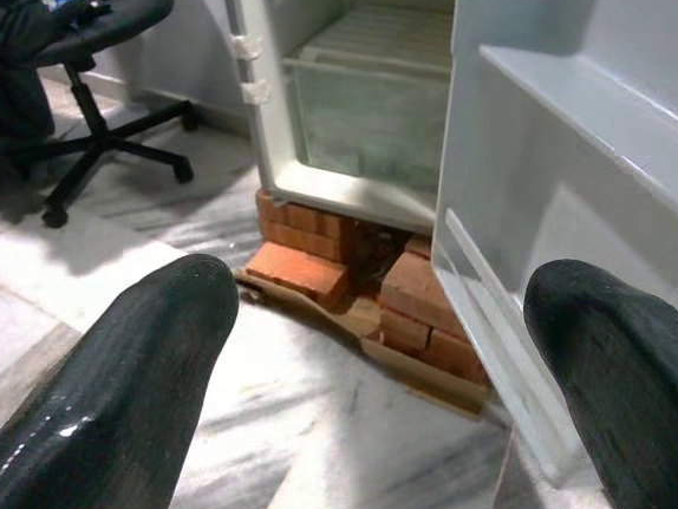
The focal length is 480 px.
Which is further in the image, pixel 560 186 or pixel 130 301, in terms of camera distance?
pixel 560 186

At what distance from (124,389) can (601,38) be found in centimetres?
47.1

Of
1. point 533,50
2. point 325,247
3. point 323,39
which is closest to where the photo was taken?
point 533,50

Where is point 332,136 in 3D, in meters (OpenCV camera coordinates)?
(-0.013, -0.225, 0.916)

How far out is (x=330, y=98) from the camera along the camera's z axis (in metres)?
0.86

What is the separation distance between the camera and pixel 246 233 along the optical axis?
48.20 inches

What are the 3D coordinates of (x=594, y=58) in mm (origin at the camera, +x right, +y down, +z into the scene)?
(224, -172, 409)

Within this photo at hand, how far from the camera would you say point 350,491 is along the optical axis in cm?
77.6

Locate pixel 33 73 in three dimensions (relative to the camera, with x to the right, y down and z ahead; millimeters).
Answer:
(-672, -398, 1064)

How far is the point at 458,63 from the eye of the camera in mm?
480

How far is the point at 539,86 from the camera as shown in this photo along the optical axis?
0.41 meters

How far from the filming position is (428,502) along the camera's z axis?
2.485 ft

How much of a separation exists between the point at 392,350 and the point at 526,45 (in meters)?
0.58

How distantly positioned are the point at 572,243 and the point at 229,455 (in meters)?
0.66

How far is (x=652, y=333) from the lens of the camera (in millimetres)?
64

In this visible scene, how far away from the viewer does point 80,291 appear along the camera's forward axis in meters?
1.12

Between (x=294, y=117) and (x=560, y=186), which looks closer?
(x=560, y=186)

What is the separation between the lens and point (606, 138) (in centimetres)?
35.3

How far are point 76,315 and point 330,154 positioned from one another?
26.05 inches

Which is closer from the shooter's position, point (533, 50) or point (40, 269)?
point (533, 50)

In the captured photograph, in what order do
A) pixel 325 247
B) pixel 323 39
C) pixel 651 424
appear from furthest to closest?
1. pixel 325 247
2. pixel 323 39
3. pixel 651 424

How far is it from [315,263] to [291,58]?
0.41 m

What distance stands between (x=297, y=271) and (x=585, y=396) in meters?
0.95
